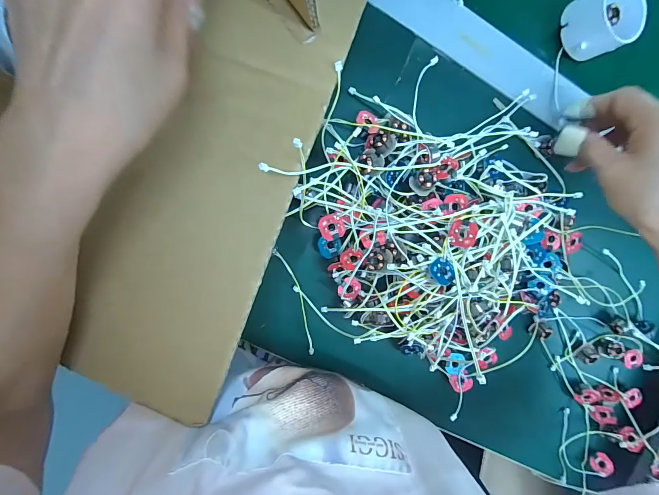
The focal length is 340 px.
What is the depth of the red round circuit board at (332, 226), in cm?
26.1
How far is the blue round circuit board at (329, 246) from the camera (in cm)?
28.5
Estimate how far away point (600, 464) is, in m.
0.344
